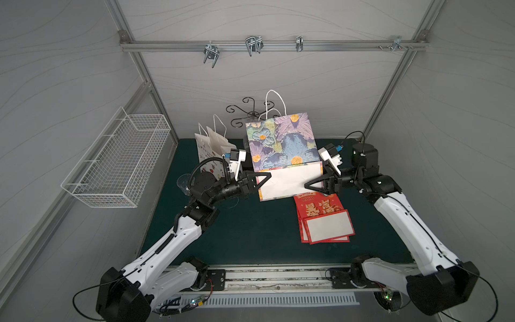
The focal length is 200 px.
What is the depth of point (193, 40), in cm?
82.1
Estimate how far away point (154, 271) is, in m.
0.43
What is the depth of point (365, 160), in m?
0.55
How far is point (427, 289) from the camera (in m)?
0.40
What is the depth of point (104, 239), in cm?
69.2
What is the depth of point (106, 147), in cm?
67.1
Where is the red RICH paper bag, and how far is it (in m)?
(303, 225), 0.874 m
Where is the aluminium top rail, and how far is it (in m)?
(267, 45), 0.801 m
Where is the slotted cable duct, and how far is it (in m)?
(187, 300), 0.712 m
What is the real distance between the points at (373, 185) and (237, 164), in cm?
37.6
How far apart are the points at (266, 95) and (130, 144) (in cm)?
57.3
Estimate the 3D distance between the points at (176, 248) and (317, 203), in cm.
66.5
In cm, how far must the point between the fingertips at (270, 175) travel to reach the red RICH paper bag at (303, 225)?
38.7
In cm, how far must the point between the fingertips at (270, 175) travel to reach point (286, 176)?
5.0
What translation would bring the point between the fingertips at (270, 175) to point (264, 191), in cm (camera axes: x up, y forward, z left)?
-5.2, 0.5, 2.1
